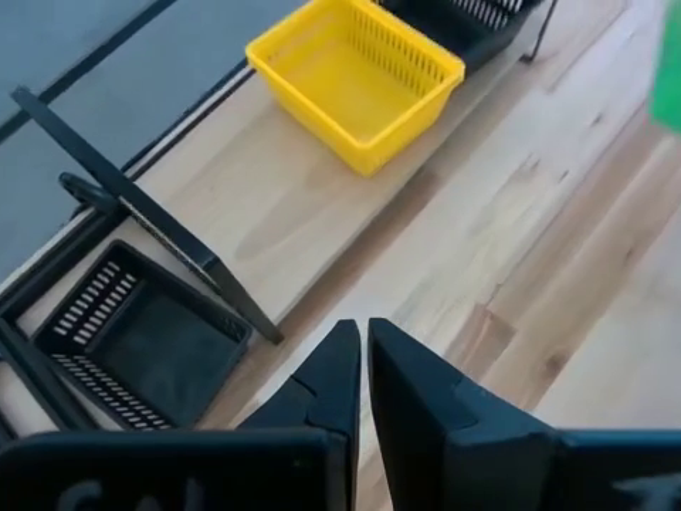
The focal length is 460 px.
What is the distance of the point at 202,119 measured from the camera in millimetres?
468

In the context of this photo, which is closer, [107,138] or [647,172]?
[647,172]

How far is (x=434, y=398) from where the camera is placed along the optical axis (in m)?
0.067

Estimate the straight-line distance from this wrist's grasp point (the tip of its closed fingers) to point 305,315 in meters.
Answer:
0.303

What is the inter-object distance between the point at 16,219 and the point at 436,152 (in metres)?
1.621

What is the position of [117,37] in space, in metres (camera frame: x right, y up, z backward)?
(-0.928, 0.904, -1.854)

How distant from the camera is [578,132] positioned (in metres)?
0.464

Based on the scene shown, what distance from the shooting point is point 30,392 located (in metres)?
0.395

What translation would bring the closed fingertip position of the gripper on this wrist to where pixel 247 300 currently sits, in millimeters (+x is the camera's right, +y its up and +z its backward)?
(-65, -9, -187)

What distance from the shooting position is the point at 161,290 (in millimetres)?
422

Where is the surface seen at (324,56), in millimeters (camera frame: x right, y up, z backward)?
(-16, 193, -444)

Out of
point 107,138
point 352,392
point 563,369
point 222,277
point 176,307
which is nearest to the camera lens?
point 352,392

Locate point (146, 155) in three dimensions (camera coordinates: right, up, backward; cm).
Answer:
(-21.0, 10.8, -48.7)

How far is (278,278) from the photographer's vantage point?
0.378m

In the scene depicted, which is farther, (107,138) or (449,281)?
(107,138)

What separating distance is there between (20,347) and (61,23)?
2093 millimetres

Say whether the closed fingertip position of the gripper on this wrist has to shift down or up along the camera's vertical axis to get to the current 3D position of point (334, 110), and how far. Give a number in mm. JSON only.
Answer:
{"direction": "up", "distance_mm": 155}

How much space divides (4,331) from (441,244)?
41.0 cm

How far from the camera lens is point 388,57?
419mm

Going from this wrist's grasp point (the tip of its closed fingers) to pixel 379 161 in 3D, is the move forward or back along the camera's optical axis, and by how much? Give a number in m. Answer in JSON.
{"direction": "forward", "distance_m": 0.274}

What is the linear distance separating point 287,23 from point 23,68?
200.0 centimetres

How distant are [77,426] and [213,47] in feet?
5.682

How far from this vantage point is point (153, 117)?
5.446 feet

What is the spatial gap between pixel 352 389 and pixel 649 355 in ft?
1.294

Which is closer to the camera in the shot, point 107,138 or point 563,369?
point 563,369

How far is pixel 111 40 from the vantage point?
6.081ft

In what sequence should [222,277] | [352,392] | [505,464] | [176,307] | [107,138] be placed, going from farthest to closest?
[107,138] > [176,307] > [222,277] > [352,392] > [505,464]
